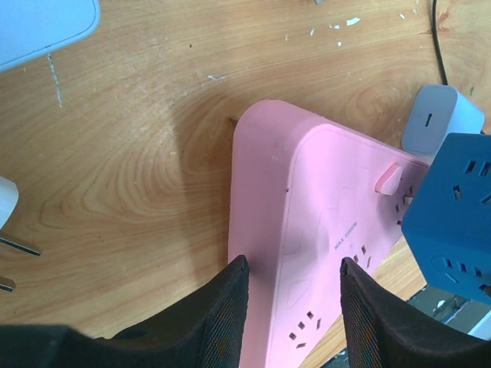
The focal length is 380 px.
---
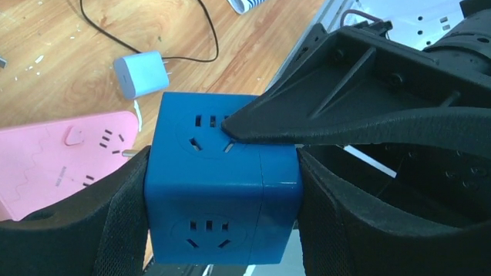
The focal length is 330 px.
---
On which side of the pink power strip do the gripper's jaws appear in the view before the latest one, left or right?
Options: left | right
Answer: left
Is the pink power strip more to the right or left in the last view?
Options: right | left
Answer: left
